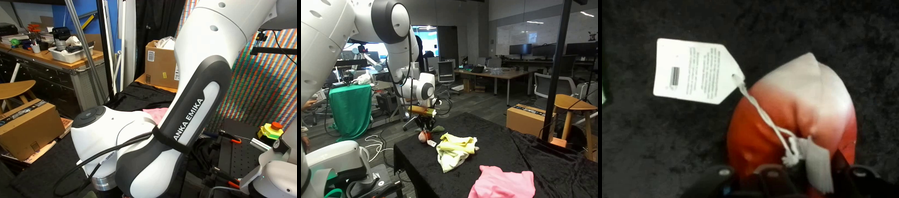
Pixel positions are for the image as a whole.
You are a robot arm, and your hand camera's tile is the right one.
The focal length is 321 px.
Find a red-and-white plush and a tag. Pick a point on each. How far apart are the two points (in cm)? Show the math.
Red-and-white plush: pixel (798, 107), depth ≈ 14.4 cm
Tag: pixel (694, 71), depth ≈ 17.8 cm
Gap in the image plane ≈ 5.7 cm
Depth gap = 17.8 − 14.4 = 3.4 cm
Straight-line distance = √(gap in the image plane² + depth gap²) = √(5.7² + 3.4²) = 6.6 cm
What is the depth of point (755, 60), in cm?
19.4
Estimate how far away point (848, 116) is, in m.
0.15
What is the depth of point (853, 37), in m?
0.20
